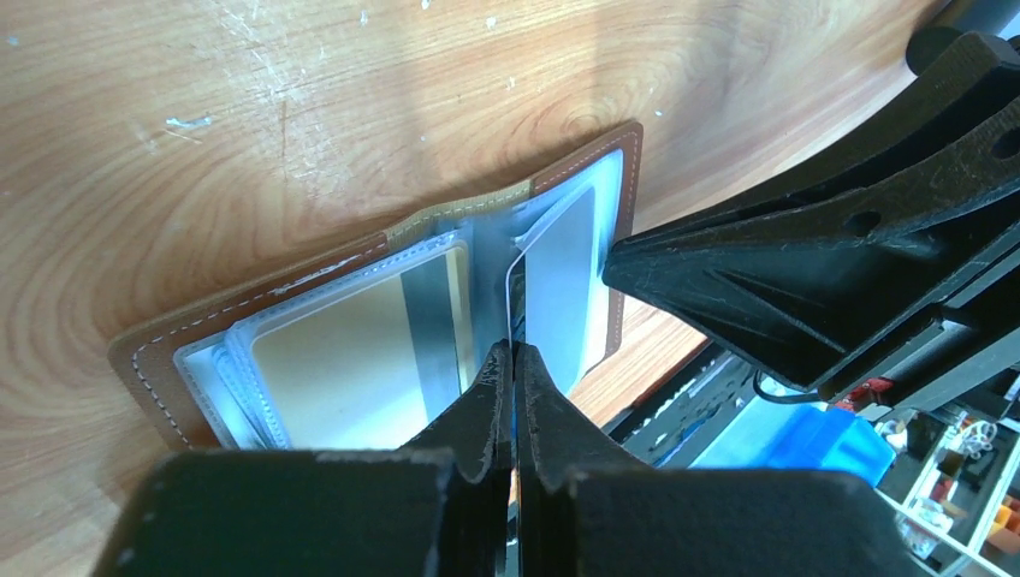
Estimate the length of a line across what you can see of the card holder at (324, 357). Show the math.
Physical span ~ 13.5 cm
Opposite edges: (164, 435), (605, 254)
Span in the image = sqrt((605 - 164)**2 + (435 - 254)**2) = 477 px
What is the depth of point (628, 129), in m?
0.17
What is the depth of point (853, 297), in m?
0.15
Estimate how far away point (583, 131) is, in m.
0.16
